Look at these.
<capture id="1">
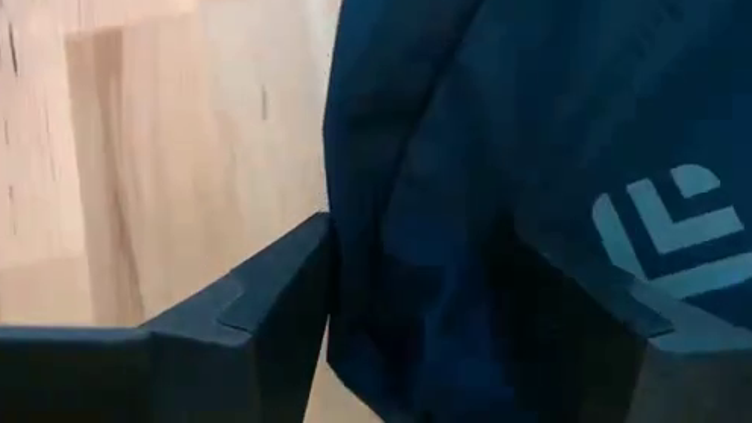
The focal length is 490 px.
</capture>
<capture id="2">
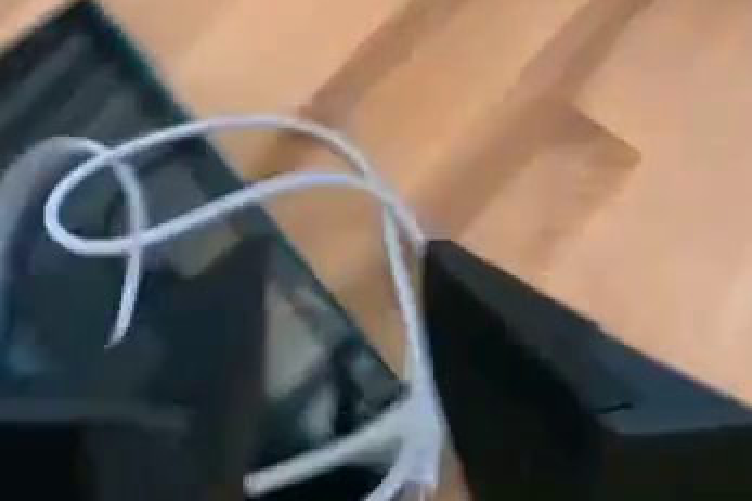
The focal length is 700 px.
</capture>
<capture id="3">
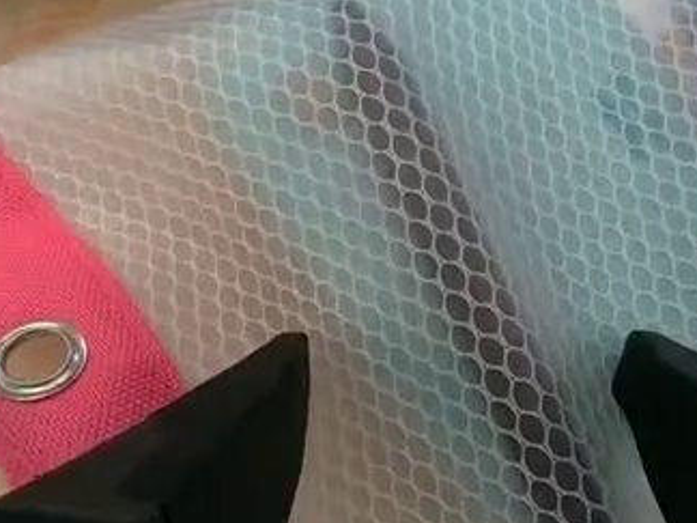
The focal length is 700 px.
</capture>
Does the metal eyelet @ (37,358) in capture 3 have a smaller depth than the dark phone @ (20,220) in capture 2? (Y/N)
Y
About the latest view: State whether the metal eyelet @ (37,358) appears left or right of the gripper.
left
